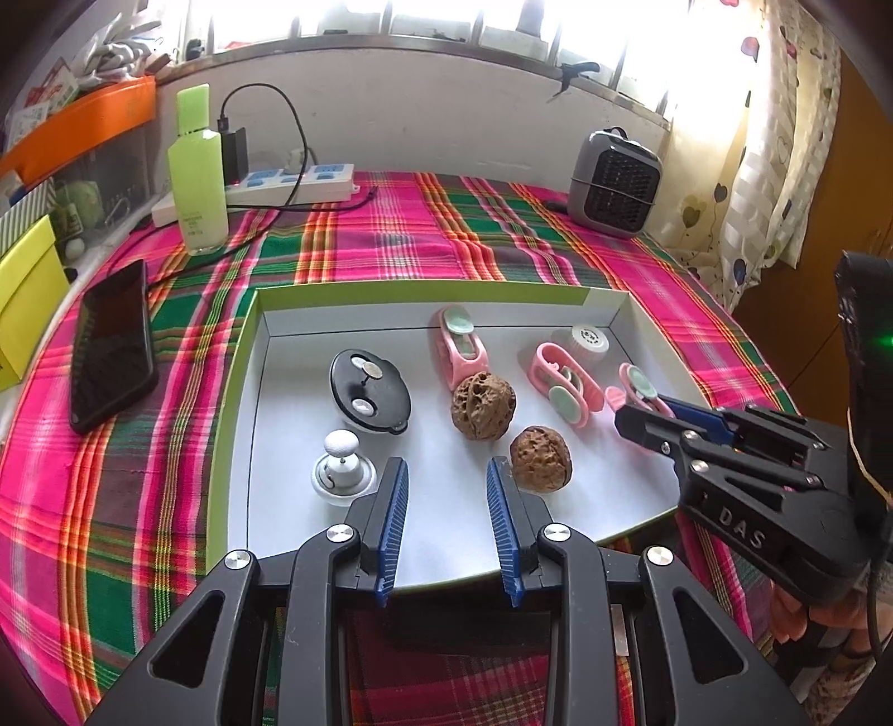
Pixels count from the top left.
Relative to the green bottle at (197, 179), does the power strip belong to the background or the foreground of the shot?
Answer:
the background
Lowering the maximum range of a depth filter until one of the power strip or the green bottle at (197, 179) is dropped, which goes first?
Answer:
the power strip
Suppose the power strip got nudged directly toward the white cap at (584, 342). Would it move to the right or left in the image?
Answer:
right
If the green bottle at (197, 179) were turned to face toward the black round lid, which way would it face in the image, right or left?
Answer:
right
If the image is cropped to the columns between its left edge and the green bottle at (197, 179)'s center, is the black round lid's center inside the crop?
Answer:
no
